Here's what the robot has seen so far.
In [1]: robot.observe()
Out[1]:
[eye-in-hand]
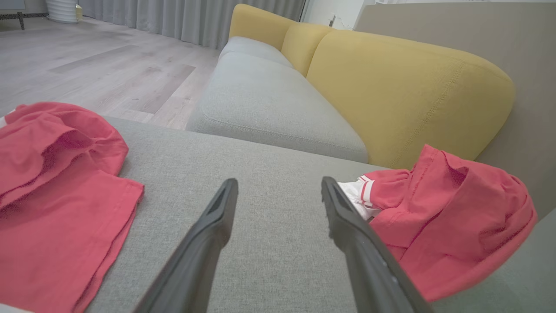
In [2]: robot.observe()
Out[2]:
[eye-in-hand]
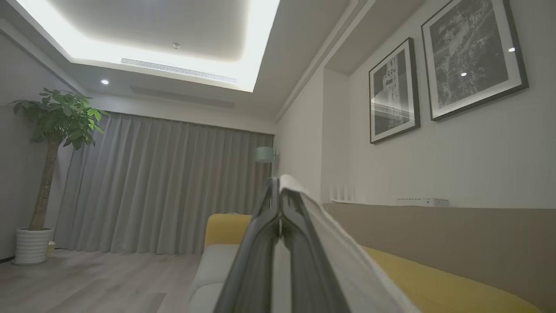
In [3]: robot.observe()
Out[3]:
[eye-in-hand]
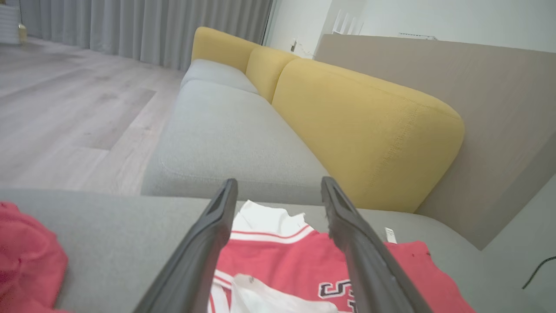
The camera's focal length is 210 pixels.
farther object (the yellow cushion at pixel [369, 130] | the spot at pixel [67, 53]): spot at pixel [67, 53]
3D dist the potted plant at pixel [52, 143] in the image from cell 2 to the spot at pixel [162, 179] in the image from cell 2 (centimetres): 133
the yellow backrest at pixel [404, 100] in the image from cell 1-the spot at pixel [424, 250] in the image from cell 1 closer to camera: spot at pixel [424, 250] in the image from cell 1
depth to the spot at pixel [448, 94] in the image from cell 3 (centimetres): 76
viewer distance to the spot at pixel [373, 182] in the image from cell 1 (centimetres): 30
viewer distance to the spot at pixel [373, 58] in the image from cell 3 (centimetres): 112
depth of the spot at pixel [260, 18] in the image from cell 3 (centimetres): 312
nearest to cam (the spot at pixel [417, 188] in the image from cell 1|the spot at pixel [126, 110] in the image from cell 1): spot at pixel [417, 188] in the image from cell 1
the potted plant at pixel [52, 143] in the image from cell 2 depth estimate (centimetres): 238
